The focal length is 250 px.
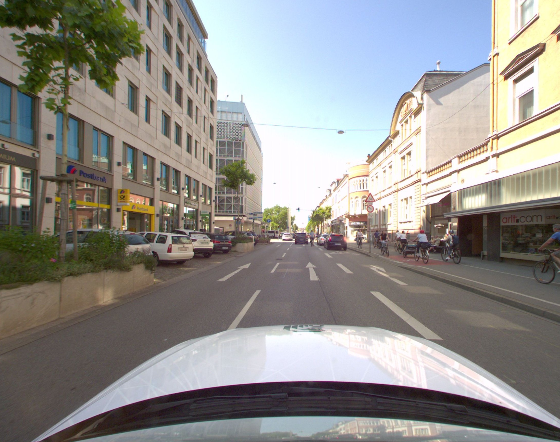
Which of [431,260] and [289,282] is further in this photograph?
[431,260]

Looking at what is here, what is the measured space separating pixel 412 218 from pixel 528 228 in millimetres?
10702

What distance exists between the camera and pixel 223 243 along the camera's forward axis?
17430 mm

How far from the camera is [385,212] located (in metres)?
29.4

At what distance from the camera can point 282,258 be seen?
1515 centimetres

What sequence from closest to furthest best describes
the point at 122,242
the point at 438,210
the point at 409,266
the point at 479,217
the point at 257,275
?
the point at 122,242 < the point at 257,275 < the point at 409,266 < the point at 479,217 < the point at 438,210

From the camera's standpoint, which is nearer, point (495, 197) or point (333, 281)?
point (333, 281)

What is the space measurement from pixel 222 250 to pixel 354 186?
3890cm

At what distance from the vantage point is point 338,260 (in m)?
13.8

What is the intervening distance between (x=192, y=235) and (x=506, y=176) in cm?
1641

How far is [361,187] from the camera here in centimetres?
4835

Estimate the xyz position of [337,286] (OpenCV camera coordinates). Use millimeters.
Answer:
(1668, 1859, 6894)

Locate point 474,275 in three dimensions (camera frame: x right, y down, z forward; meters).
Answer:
(7.02, 1.94, 8.30)

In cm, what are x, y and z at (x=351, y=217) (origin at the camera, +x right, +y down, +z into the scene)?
(1490, -65, 4986)

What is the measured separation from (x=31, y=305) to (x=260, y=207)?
2952 inches

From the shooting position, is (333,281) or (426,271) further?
(426,271)

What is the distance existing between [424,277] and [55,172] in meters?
18.9

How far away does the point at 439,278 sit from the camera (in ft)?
26.8

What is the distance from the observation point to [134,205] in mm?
20931

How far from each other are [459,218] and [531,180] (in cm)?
423

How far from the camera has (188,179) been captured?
30.8m

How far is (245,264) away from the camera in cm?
1229

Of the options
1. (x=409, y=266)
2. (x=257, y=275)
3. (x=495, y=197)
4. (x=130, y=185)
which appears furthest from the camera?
(x=130, y=185)
